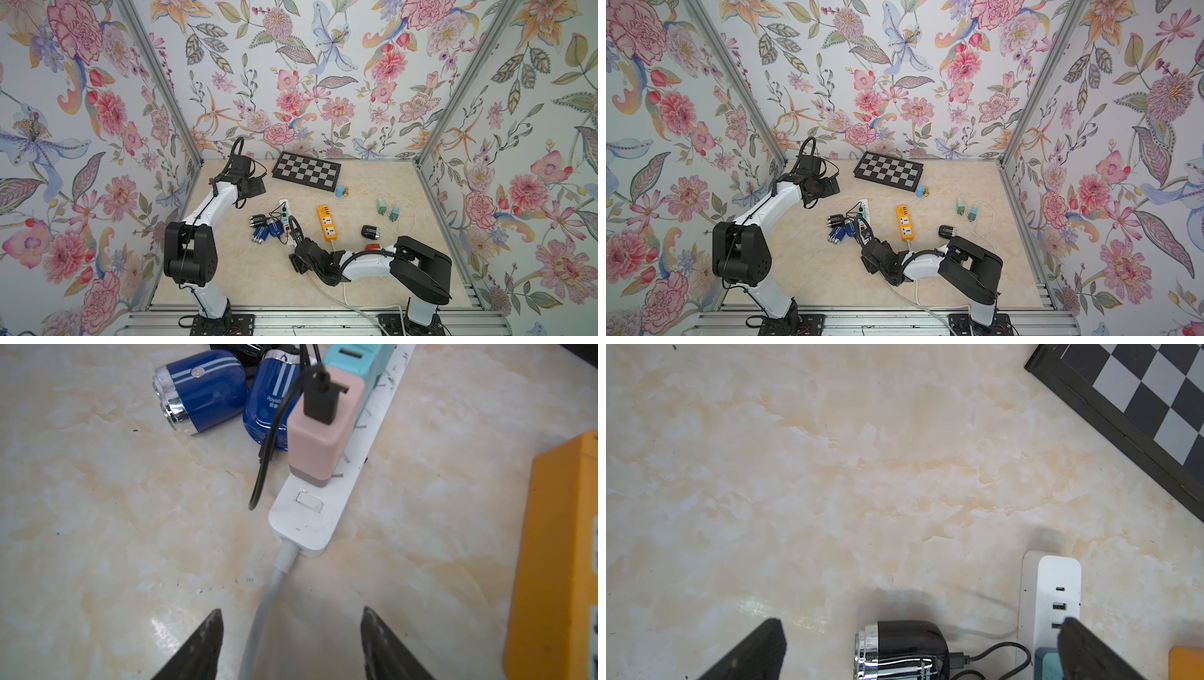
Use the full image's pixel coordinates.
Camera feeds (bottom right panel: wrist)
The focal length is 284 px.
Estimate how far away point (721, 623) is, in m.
0.209
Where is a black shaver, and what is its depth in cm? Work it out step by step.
Position in the image: (900, 666)
Edge pixels: (855, 668), (950, 668)
Span in pixels = 950 - 855 = 95 px
Physical span: about 6.7 cm
Distance = focal length * physical span / span in pixels = 284 * 6.7 / 95 = 20.0 cm
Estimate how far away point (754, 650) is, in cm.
8.0
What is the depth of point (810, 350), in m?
0.241
